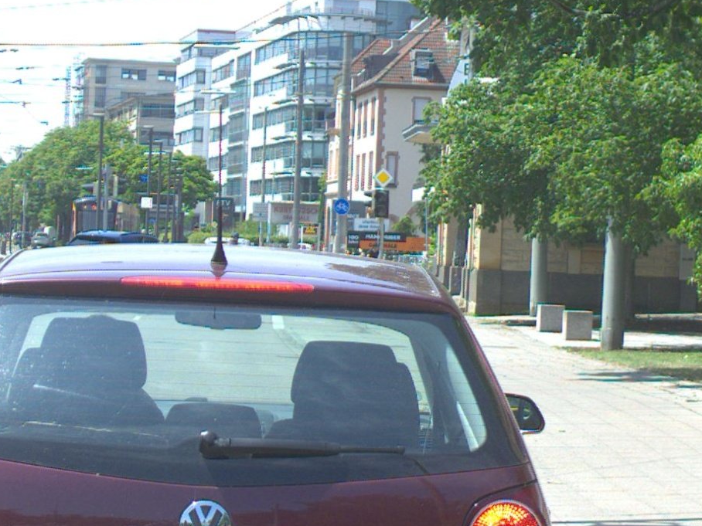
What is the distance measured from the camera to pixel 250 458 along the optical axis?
570 cm

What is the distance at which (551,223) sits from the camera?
54.8 meters

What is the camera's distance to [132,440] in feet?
18.9

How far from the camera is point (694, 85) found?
38.6 metres

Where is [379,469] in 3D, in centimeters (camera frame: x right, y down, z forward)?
(6, 46, 592)

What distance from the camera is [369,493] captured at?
5.37 m

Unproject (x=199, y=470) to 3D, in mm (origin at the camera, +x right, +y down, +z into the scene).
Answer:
(-310, 422, 5400)

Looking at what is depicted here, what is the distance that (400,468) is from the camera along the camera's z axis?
231 inches

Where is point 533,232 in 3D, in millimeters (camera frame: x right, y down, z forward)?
(4075, -691, 59550)

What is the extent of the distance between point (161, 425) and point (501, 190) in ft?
152

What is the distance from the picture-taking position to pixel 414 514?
543cm

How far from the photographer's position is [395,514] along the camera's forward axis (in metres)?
5.45

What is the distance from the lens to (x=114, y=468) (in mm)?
5587
